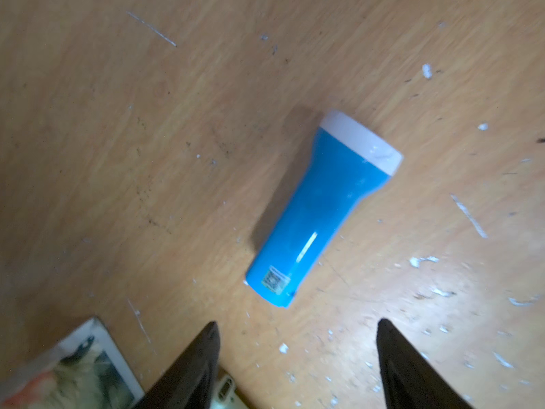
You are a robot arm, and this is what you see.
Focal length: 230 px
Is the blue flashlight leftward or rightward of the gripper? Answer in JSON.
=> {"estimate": "right"}
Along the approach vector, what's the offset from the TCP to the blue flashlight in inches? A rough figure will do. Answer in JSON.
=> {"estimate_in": 2}
